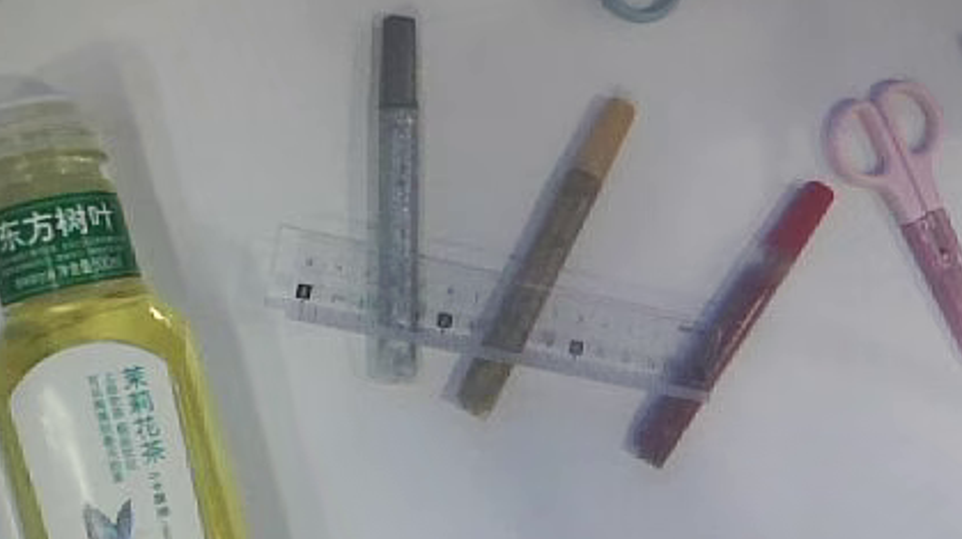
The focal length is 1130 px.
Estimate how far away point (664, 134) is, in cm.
43.8
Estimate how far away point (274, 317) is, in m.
0.40
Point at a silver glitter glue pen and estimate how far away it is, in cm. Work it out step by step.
Pixel: (393, 354)
Endpoints: (393, 382), (399, 17)
Size in pixels = sqrt((399 - 393)^2 + (382 - 17)^2) = 365 px
Physical size ≈ 13.0 cm
Distance from the camera = focal length * physical size / size in pixels = 1130 * 13.0 / 365 = 40.2 cm
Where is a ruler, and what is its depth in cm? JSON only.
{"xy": [602, 340], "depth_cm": 41.4}
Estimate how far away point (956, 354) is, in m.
0.47
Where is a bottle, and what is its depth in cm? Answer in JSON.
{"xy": [113, 455], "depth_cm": 32.1}
